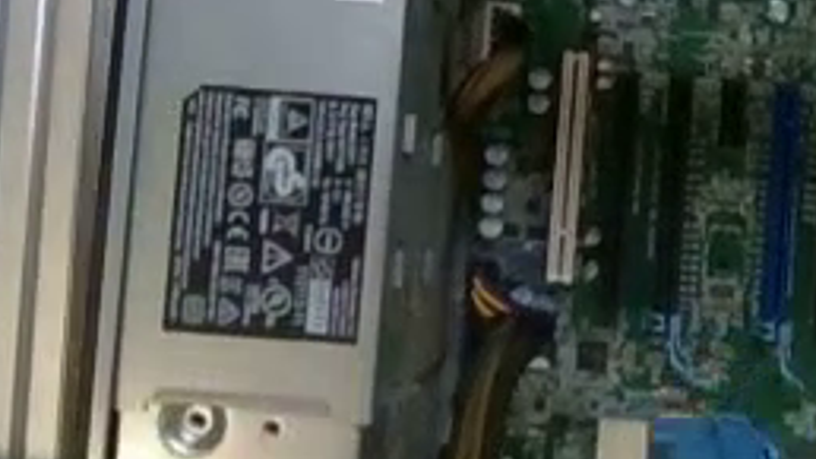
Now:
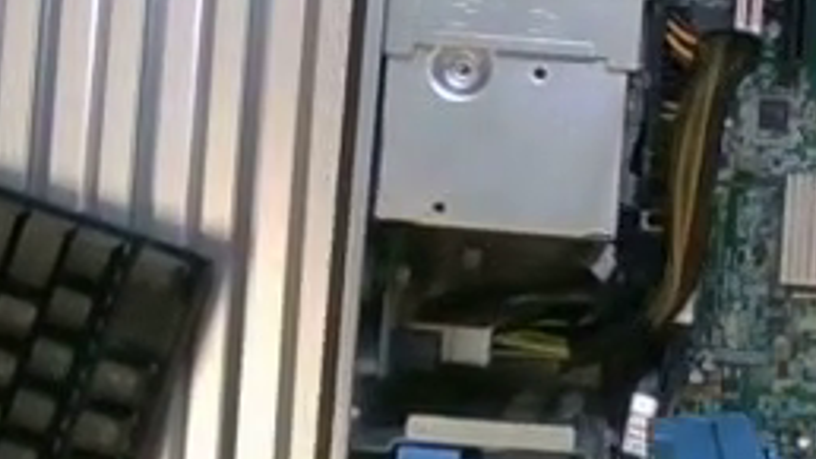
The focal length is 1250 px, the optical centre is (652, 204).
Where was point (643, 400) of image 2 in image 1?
out of view
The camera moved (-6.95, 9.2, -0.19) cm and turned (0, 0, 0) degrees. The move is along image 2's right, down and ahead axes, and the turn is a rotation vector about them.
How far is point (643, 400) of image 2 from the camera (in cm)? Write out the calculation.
Same point in image 1: out of view, so can't triangulate
Depth ~ 41.6 cm
